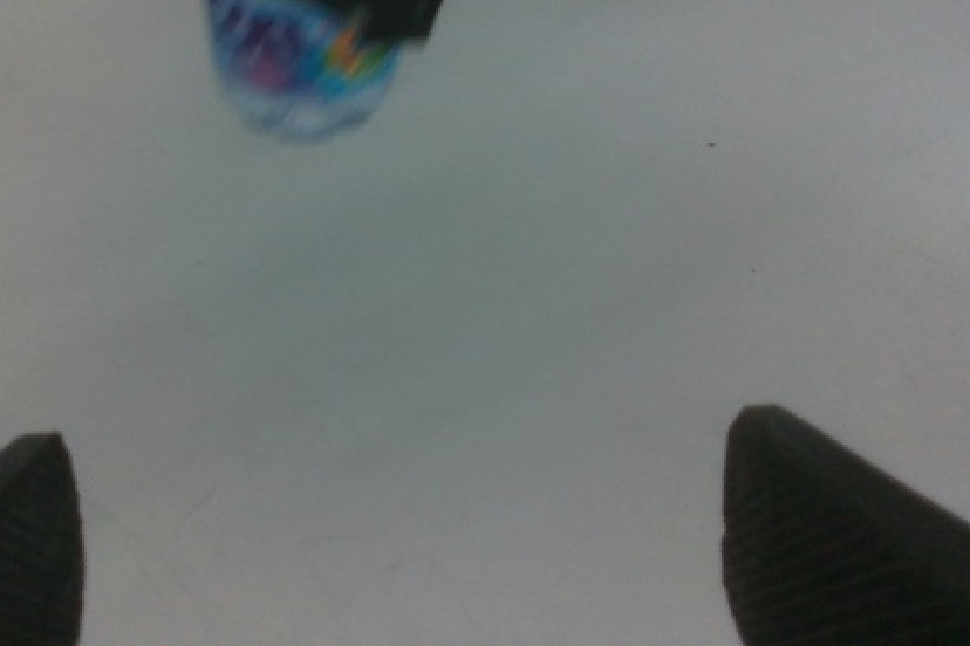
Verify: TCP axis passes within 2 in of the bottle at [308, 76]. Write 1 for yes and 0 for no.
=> 1
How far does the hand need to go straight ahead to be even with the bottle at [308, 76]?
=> 23.3 cm
